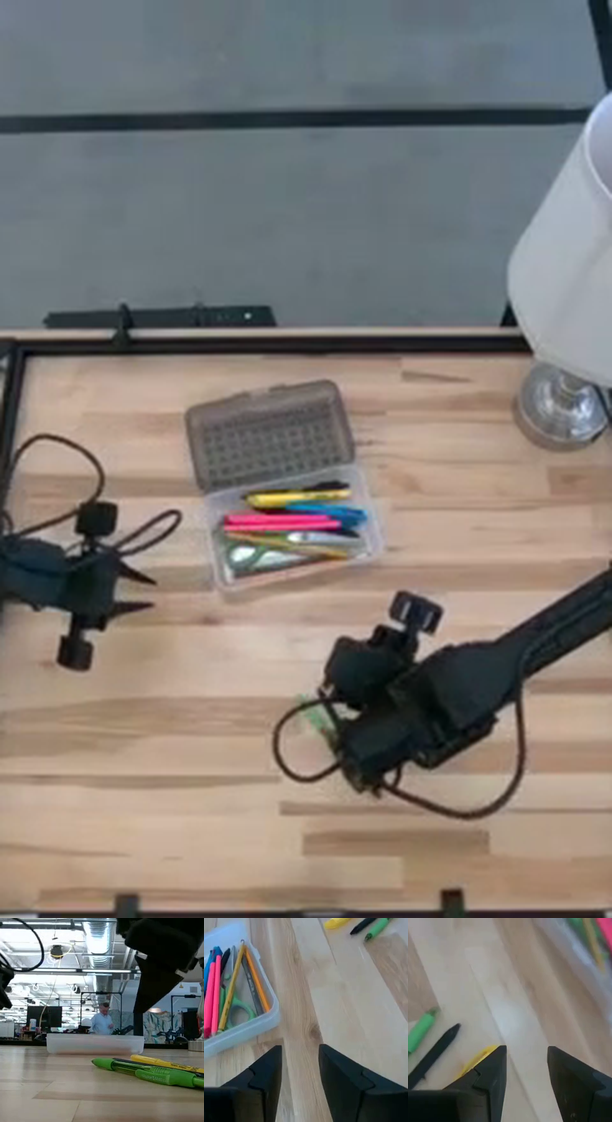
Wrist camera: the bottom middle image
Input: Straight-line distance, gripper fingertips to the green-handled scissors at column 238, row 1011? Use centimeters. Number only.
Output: 15.5
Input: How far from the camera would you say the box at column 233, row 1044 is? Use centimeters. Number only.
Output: 21.5
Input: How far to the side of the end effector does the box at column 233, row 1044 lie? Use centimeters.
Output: left: 7.0
